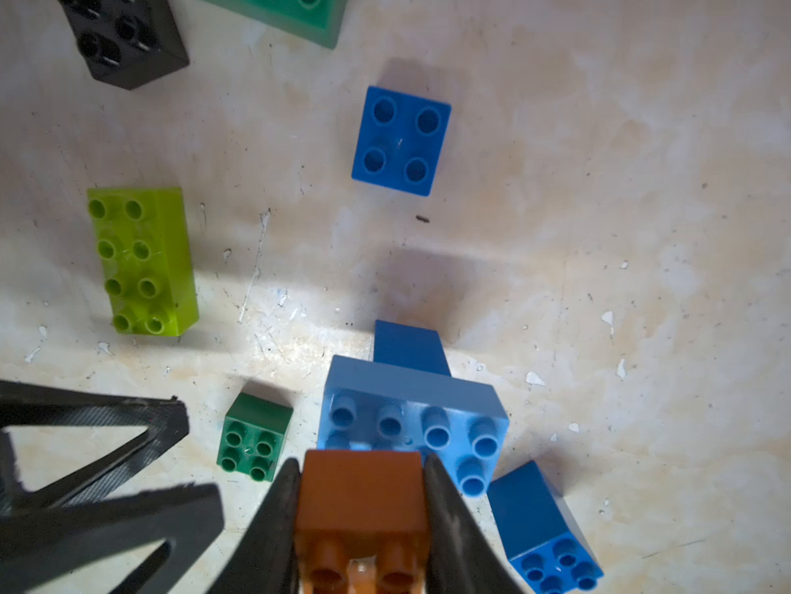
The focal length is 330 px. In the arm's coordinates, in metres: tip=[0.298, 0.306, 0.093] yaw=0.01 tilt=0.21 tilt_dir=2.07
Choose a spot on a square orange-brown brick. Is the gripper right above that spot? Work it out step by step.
Square orange-brown brick: pixel (364, 508)
Going straight down, the gripper lands at: (360, 475)
Gap right in the image ≈ 0.002 m
Gap up in the image ≈ 0.007 m (as if seen from straight overhead; perspective puts the point's pixel below the landing spot)
Image right, in the arm's axes = (cos(yaw), sin(yaw)) = (cos(0.01), sin(0.01)) = (1.000, 0.010)
Image up, in the arm's axes = (-sin(yaw), cos(yaw)) = (-0.010, 1.000)
Move = gap right × image right + gap up × image up = 0.002 × (1.000, 0.010) + 0.007 × (-0.010, 1.000) = (0.002, 0.007) m
Target = tip + move = (0.298, 0.306) + (0.002, 0.007) = (0.300, 0.313) m
Distance to move = √(0.002² + 0.007²) = 0.007 m
Lined up (within 0.02 m)? 0.007 < 0.02, so yes
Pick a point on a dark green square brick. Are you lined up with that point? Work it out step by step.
Dark green square brick: pixel (258, 419)
Going straight down, the gripper lands at: (360, 475)
Gap right in the image ≈ -0.060 m
Gap up in the image ≈ -0.035 m (as if seen from straight overhead; perspective puts the point's pixel above the landing spot)
Image right, in the arm's axes = (cos(yaw), sin(yaw)) = (cos(0.01), sin(0.01)) = (1.000, 0.010)
Image up, in the arm's axes = (-sin(yaw), cos(yaw)) = (-0.010, 1.000)
Move = gap right × image right + gap up × image up = -0.060 × (1.000, 0.010) + (-0.035) × (-0.010, 1.000) = (-0.060, -0.036) m
Target = tip + move = (0.298, 0.306) + (-0.060, -0.036) = (0.238, 0.270) m
Distance to move = √((-0.060)² + (-0.036)²) = 0.070 m
Lined up (within 0.02 m)? 0.070 ≥ 0.02, so no
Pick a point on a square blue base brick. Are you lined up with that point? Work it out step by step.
Square blue base brick: pixel (403, 128)
Going straight down, the gripper lands at: (360, 475)
Gap right in the image ≈ 0.009 m
Gap up in the image ≈ 0.094 m
Image right, in the arm's axes = (cos(yaw), sin(yaw)) = (cos(0.01), sin(0.01)) = (1.000, 0.010)
Image up, in the arm's axes = (-sin(yaw), cos(yaw)) = (-0.010, 1.000)
Move = gap right × image right + gap up × image up = 0.009 × (1.000, 0.010) + 0.094 × (-0.010, 1.000) = (0.008, 0.094) m
Target = tip + move = (0.298, 0.306) + (0.008, 0.094) = (0.306, 0.400) m
Distance to move = √(0.008² + 0.094²) = 0.094 m
Lined up (within 0.02 m)? 0.094 ≥ 0.02, so no
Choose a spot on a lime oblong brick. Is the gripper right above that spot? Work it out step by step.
Lime oblong brick: pixel (139, 225)
Going straight down, the gripper lands at: (360, 475)
Gap right in the image ≈ -0.102 m
Gap up in the image ≈ 0.058 m
Image right, in the arm's axes = (cos(yaw), sin(yaw)) = (cos(0.01), sin(0.01)) = (1.000, 0.010)
Image up, in the arm's axes = (-sin(yaw), cos(yaw)) = (-0.010, 1.000)
Move = gap right × image right + gap up × image up = -0.102 × (1.000, 0.010) + 0.058 × (-0.010, 1.000) = (-0.103, 0.057) m
Target = tip + move = (0.298, 0.306) + (-0.103, 0.057) = (0.195, 0.363) m
Distance to move = √((-0.103)² + 0.057²) = 0.118 m
Lined up (within 0.02 m)? 0.118 ≥ 0.02, so no
